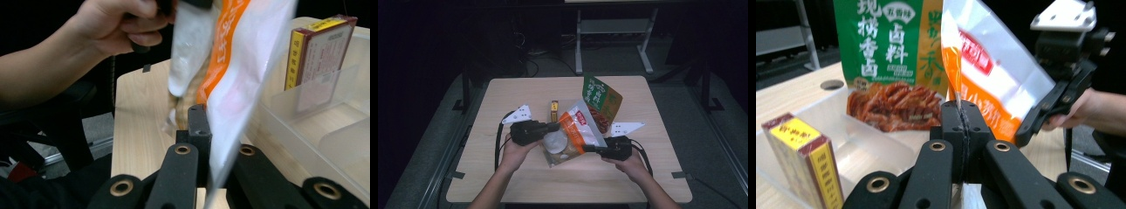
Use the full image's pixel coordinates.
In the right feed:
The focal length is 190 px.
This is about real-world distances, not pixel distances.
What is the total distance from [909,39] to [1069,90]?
19.7 cm

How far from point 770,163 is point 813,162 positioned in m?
0.106

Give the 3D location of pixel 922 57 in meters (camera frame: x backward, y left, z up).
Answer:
(-0.270, 0.024, 0.066)

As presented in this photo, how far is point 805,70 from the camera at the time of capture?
163.4cm

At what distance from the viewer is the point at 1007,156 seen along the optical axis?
0.066 metres

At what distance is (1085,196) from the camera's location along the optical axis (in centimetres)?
5.1

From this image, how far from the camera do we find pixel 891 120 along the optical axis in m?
0.310

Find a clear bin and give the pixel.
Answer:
[864,152]

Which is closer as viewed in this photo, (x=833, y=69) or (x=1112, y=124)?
(x=1112, y=124)

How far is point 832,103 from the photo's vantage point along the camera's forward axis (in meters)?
0.262

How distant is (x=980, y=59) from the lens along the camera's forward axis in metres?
0.160

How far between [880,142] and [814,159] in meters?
0.118

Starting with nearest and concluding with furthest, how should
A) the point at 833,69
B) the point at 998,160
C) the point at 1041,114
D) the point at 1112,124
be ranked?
the point at 998,160
the point at 1041,114
the point at 1112,124
the point at 833,69

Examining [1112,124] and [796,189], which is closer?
[796,189]

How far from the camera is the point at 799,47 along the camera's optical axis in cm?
174.9

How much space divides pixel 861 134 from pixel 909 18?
178mm

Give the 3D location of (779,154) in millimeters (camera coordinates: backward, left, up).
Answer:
(-173, 149, -47)

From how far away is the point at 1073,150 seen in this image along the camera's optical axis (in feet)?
4.139
